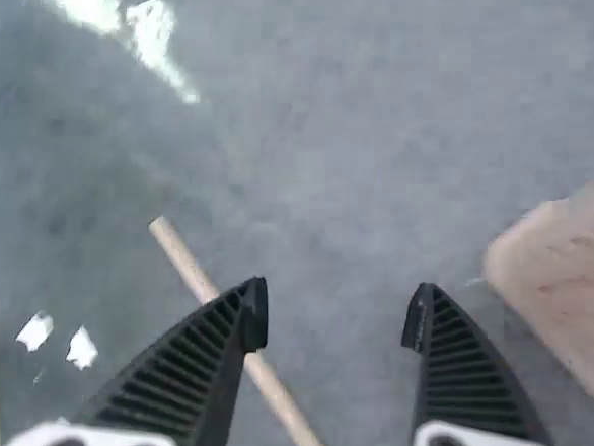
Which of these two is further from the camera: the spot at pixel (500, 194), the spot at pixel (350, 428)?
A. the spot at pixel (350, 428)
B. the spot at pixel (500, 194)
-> B
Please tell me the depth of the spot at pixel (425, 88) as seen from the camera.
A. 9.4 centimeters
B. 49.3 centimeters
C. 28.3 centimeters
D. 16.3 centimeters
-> C
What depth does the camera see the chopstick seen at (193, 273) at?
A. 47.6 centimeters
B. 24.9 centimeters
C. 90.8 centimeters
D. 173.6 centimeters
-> B
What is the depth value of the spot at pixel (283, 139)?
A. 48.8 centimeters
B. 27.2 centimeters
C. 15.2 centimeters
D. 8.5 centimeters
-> B
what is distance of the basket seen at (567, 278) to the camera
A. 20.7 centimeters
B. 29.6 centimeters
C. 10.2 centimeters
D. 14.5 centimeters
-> A
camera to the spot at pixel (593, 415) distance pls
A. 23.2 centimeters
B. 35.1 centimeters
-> A
